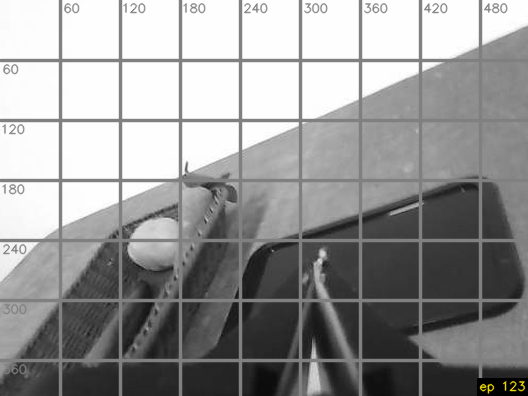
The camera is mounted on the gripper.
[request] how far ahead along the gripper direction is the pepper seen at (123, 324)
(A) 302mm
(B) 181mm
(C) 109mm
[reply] A
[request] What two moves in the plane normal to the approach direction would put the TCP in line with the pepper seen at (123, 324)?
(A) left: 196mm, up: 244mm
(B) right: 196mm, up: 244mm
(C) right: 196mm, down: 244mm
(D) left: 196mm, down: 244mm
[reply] D
